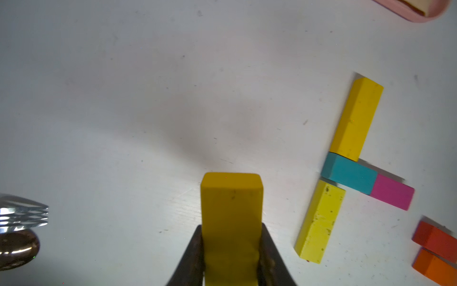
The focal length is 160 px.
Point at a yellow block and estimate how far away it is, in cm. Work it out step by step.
Location: (232, 192)
Opposite edges: (201, 229), (261, 229)
Span in pixels = 261 − 201 = 60 px
Real span ≈ 2.9 cm
Depth = focal length × real span / span in pixels = 160 × 2.9 / 60 = 7.7 cm
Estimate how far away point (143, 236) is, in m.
0.178
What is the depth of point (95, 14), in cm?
16.3
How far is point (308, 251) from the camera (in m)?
0.188
